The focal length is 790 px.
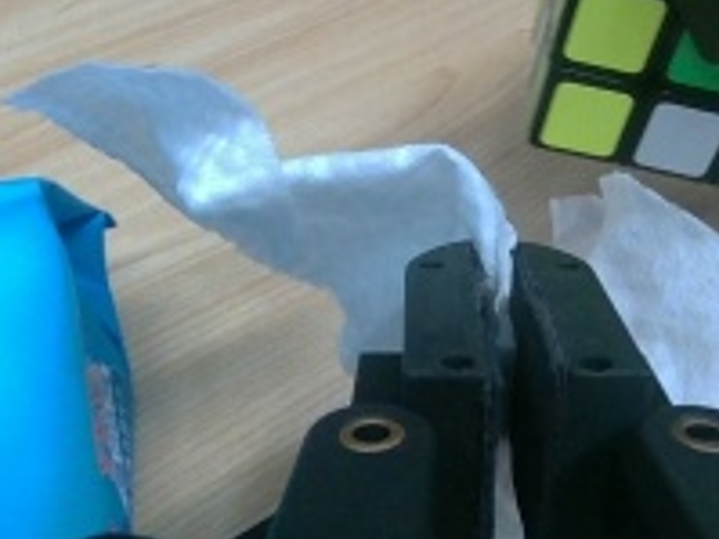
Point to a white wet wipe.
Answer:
(352,193)

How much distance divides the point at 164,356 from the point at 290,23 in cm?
14.1

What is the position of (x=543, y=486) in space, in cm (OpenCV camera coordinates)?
(1.8, 2.2, 7.6)

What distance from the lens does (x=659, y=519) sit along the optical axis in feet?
0.206

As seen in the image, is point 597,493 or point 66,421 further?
point 66,421

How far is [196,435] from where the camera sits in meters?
0.168

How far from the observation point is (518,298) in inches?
3.68

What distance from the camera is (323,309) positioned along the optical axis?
0.190 m

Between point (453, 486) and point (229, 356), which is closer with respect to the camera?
point (453, 486)

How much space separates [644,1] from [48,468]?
0.116 m

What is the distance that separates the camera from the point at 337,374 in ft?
0.584

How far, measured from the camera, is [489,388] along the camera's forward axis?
77 mm

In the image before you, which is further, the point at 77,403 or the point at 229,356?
the point at 229,356

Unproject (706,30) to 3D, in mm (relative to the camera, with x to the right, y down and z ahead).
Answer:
(56, -38, 122)

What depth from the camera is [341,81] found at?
9.93 inches

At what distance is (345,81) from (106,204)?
0.085 meters

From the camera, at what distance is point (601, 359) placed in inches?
2.96
